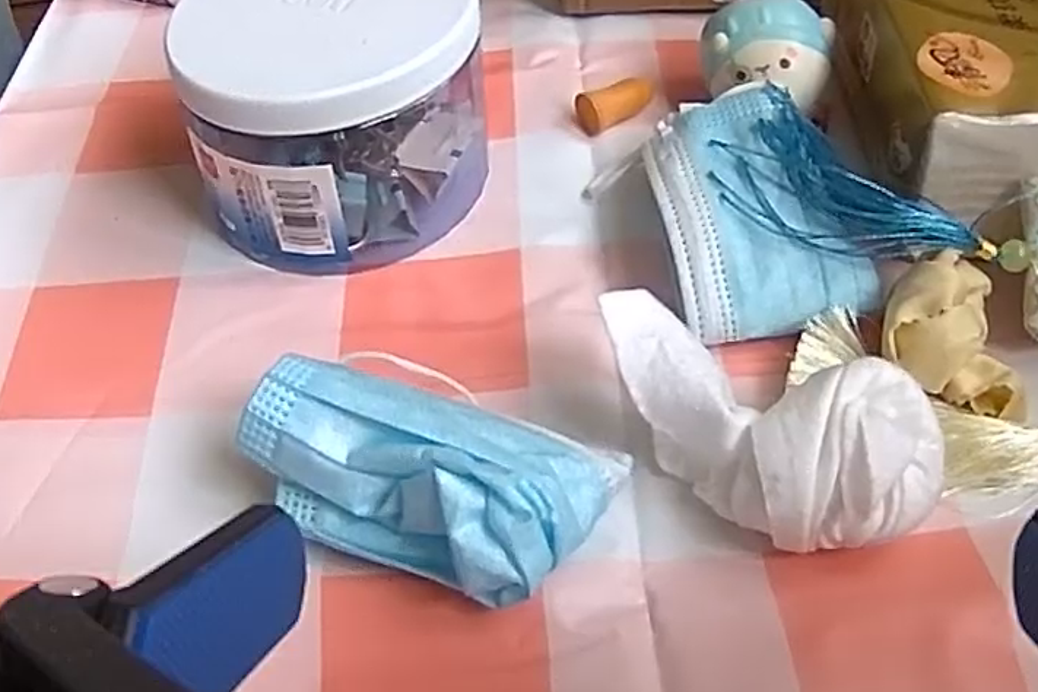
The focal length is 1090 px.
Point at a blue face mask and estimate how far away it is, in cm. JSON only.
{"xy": [457, 494], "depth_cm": 23.6}
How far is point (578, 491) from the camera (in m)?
0.255
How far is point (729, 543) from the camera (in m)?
0.268
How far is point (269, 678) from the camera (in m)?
0.236
